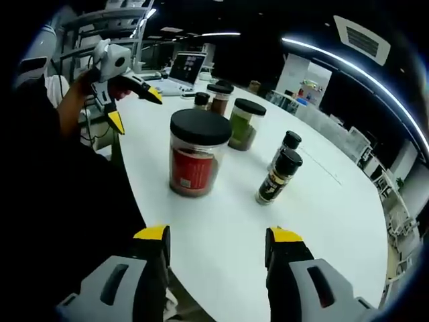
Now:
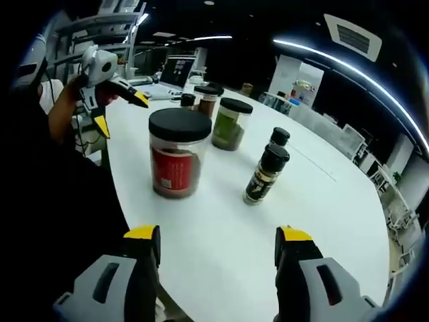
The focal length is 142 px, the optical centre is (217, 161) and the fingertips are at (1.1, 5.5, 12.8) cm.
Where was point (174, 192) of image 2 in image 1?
[192, 191]
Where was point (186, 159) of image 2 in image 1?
[206, 161]
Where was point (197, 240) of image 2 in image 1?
[213, 238]
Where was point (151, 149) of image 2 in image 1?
[172, 149]
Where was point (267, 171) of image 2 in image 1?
[281, 174]
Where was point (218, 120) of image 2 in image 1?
[232, 121]
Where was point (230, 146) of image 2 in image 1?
[242, 146]
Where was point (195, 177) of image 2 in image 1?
[212, 178]
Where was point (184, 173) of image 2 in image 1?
[203, 174]
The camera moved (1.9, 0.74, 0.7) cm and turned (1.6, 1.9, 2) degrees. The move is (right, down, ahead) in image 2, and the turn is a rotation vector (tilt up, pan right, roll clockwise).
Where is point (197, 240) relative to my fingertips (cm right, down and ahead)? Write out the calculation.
Match in image 1: (213, 238)
Lens distortion: too large to triangulate
Estimated depth: about 16.9 cm
Right of the camera: about -2.7 cm
Down from the camera: about 10.6 cm
From the fingertips = (right, down, depth) - fingertips = (-2.7, 10.6, 16.9) - (1.1, 5.5, 12.8) = (-3.8, 5.1, 4.1) cm
Between the fingers? no
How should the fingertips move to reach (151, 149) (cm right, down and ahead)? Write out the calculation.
Match in image 1: (172, 149)
Lens distortion: too large to triangulate
Estimated depth: about 16.3 cm
Right of the camera: about -8.1 cm
Down from the camera: about -1.6 cm
From the fingertips = (right, down, depth) - fingertips = (-8.1, -1.6, 16.3) - (1.1, 5.5, 12.8) = (-9.2, -7.1, 3.5) cm
Between the fingers? no
